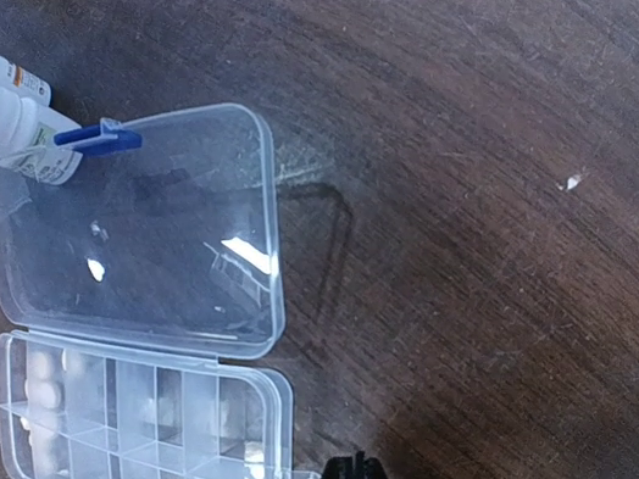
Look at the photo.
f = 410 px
* **camera-nearest of the point at column 322, row 300 and the point at column 212, row 138:** the point at column 322, row 300
* **the point at column 420, row 344 camera distance:** 11 centimetres
* **the point at column 57, row 162 distance from lens:** 15 centimetres
* **spatial distance the point at column 212, row 138 to the point at column 194, row 302:** 6 centimetres
* **the point at column 420, row 344 / the point at column 594, row 102 distance:** 9 centimetres
* **the point at column 285, row 295 distance to camera:** 12 centimetres
* **the point at column 322, row 300 / the point at column 57, row 162 distance:** 12 centimetres
